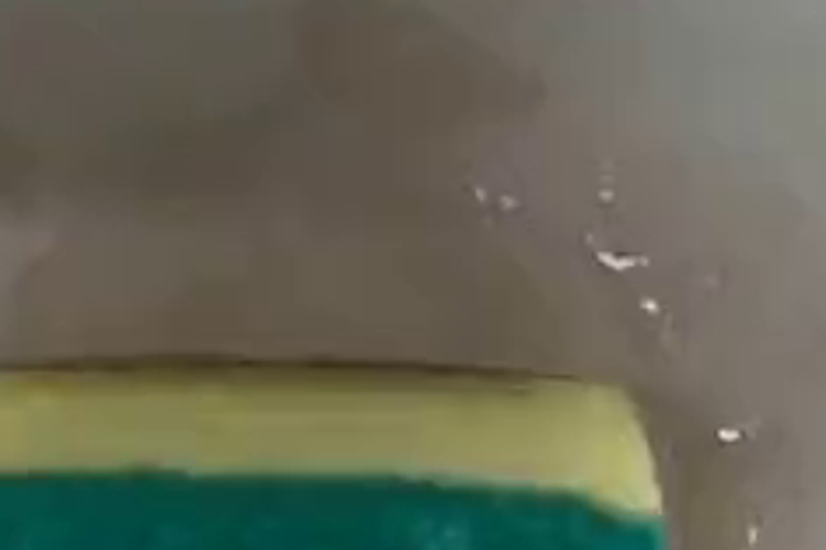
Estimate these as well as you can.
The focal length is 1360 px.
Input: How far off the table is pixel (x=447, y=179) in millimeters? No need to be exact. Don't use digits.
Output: zero millimetres
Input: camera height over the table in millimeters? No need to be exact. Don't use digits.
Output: one hundred thirty millimetres
